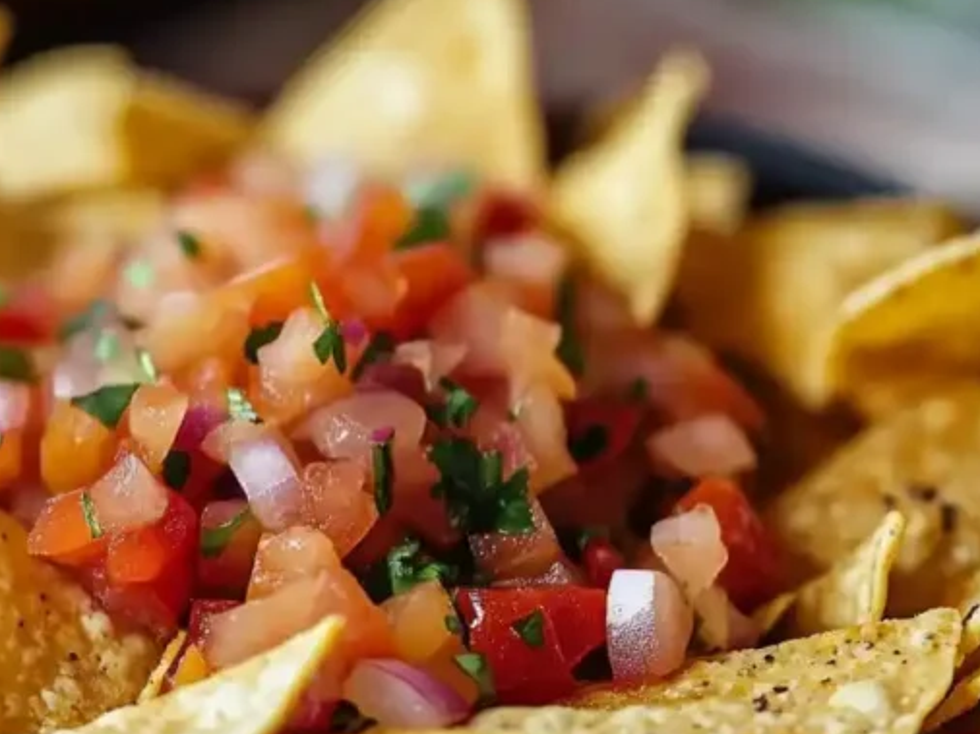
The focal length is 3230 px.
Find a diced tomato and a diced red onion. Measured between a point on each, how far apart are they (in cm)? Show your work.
Diced tomato: pixel (533, 638), depth ≈ 31.1 cm
Diced red onion: pixel (403, 696), depth ≈ 30.0 cm
Offset across the image ≈ 1.3 cm
Depth offset = 31.1 - 30.0 = 1.1 cm
Distance = √(offset across the image² + depth offset²) = √(1.3² + 1.1²) = 1.7 cm
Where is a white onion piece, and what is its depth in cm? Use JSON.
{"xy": [367, 423], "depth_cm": 32.4}
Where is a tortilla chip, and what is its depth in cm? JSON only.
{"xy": [723, 717], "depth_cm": 29.4}
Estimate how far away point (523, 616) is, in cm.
31.2
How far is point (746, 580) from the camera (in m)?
0.34
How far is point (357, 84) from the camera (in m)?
0.44
